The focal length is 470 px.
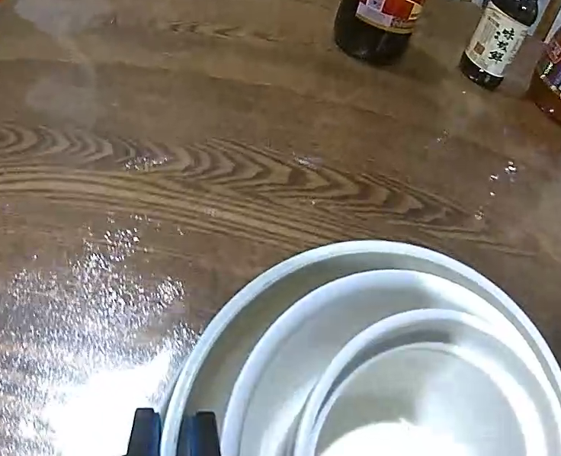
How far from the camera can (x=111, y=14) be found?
1.141ft

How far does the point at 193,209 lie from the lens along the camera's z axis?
0.777 ft

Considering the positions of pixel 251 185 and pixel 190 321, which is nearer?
pixel 190 321

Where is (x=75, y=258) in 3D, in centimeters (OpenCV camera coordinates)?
(-9.5, 1.3, 20.4)

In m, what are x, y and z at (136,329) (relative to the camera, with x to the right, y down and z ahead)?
(-0.062, 0.043, 0.191)

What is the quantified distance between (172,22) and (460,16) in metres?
0.37

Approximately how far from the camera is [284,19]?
39.1 centimetres

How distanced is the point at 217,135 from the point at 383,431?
0.20 m

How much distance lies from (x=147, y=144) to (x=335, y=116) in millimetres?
129

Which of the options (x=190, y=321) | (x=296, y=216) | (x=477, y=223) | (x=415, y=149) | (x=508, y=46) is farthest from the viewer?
(x=508, y=46)

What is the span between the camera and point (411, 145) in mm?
315

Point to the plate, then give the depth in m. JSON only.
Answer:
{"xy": [369, 258], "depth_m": 0.147}

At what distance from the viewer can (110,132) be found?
0.853 feet

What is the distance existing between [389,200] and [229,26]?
0.20 meters

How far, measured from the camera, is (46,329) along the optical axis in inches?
7.08

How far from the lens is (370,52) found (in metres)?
0.36

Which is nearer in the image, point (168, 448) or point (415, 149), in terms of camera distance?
point (168, 448)

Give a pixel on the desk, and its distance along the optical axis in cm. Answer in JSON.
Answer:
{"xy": [33, 236], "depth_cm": 20.7}

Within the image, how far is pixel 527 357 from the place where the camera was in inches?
5.39
